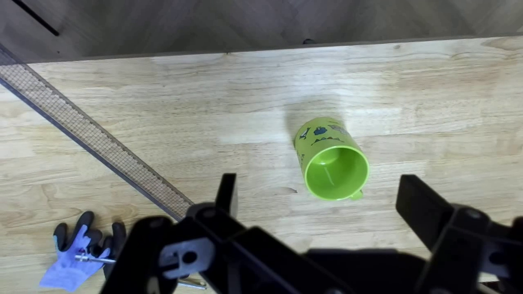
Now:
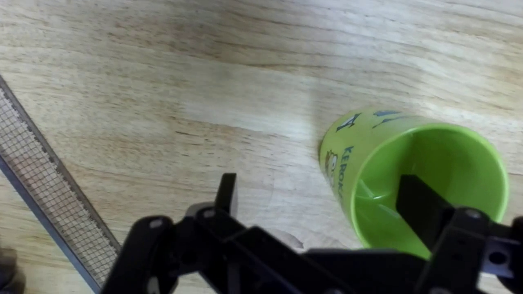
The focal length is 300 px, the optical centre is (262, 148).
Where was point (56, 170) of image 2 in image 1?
[162, 182]
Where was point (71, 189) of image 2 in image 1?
[171, 190]
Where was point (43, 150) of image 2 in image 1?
[153, 174]
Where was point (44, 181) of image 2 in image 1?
[157, 189]
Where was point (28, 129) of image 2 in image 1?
[143, 166]
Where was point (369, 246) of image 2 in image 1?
[317, 195]
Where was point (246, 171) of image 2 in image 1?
[258, 162]
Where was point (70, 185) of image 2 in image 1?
[171, 188]
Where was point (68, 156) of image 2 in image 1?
[166, 174]
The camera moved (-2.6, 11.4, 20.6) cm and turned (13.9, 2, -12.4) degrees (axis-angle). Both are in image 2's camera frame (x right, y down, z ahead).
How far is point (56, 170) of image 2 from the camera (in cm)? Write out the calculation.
Match in image 1: (162, 182)
Lens distortion: small
With the camera's turn undone = (162, 182) rotated by (-13.9, -2, 12.4) degrees = (131, 234)
Disparity in x = 131 - 56 = 75 px
Pixels from centre = 131 - 262 = -131 px
Depth = (focal length * move right - pixels from centre * move ahead) / disparity = (300 * (-2.6) - (-131) * 20.6) / 75 = (-780 - (-2698.6)) / 75 = 1918.6 / 75 = 25.6 cm
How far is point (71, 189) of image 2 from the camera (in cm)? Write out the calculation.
Match in image 1: (171, 190)
Lens distortion: small
With the camera's turn undone = (171, 190) rotated by (-13.9, -2, 12.4) degrees = (138, 245)
Disparity in x = 138 - 71 = 67 px
Pixels from centre = 138 - 262 = -124 px
Depth = (focal length * move right - pixels from centre * move ahead) / disparity = (300 * (-2.6) - (-124) * 20.6) / 67 = (-780 - (-2554.4)) / 67 = 1774.4 / 67 = 26.5 cm
